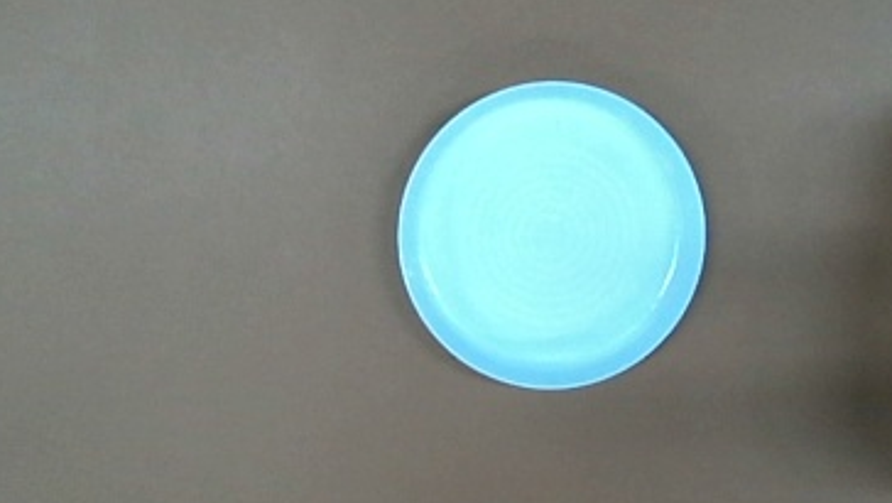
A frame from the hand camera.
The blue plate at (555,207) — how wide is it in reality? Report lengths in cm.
18.5 centimetres
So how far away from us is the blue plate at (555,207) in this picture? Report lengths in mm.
586 millimetres
